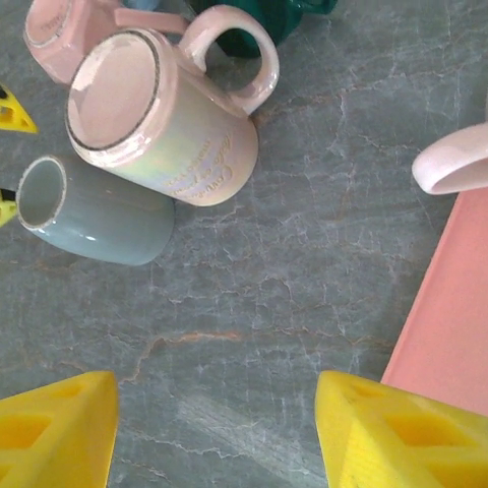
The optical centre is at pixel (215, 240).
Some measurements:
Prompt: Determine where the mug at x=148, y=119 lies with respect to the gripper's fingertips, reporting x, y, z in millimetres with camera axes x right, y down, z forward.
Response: (-36, -99, 117)

